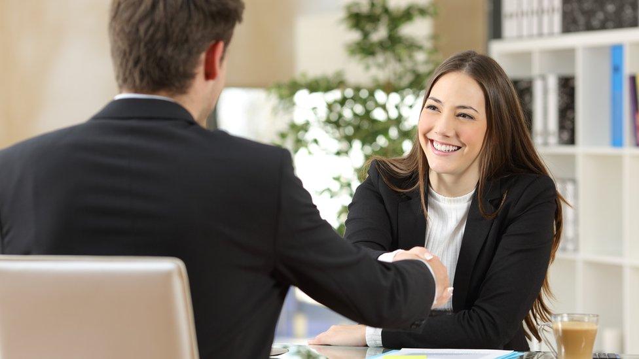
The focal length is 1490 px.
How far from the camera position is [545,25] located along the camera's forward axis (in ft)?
24.8

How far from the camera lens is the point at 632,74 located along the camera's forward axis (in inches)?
268

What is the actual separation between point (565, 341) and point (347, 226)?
1525 mm

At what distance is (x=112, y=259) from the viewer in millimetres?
2083

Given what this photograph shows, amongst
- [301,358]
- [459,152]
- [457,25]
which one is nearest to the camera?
[301,358]

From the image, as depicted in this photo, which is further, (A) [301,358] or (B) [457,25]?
(B) [457,25]

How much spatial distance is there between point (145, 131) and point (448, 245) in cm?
199

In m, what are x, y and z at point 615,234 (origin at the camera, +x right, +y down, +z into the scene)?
(1.46, 0.27, 7.33)

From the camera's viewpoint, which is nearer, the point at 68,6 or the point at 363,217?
the point at 363,217

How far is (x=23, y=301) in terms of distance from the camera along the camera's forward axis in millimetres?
2153

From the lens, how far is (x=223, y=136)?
225cm

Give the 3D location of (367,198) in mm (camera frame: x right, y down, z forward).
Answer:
(139, 55, 4281)

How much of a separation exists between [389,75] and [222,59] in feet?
17.3

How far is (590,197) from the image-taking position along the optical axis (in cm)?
731

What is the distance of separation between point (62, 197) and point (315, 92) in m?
5.25

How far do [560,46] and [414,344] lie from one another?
4193 millimetres

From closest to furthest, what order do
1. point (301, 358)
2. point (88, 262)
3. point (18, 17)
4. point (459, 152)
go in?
point (88, 262) → point (301, 358) → point (459, 152) → point (18, 17)

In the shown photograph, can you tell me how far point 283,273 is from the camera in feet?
7.65

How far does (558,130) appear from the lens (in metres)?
7.48

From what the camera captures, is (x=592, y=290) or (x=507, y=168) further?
(x=592, y=290)

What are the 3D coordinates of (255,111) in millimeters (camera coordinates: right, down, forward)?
(-346, -369, 8050)

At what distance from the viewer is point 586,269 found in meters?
7.38

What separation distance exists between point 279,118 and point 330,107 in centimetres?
79
